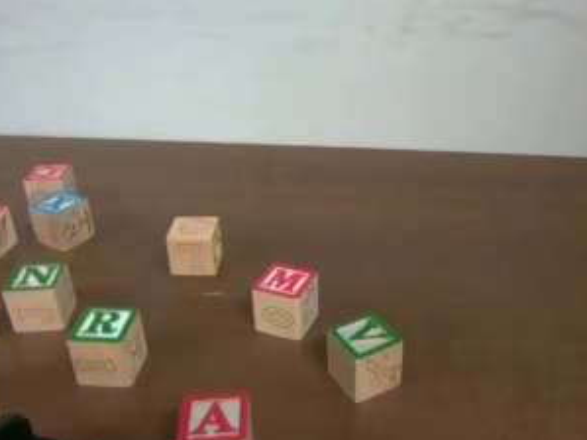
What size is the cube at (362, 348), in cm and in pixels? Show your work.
Real span ≈ 4.2 cm
Edges: (352, 318), (379, 394)
Span in pixels = √((379 − 352)² + (394 − 318)²) = 81 px
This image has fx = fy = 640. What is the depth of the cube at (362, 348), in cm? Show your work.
Depth = focal length × real span ÷ span in pixels = 640 × 4.2 ÷ 81 = 33.2 cm
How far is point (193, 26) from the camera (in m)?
0.581
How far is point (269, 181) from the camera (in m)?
0.561
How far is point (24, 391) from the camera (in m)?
0.340
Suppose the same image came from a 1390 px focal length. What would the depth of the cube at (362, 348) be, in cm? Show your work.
Depth = focal length × real span ÷ span in pixels = 1390 × 4.2 ÷ 81 = 72.1 cm
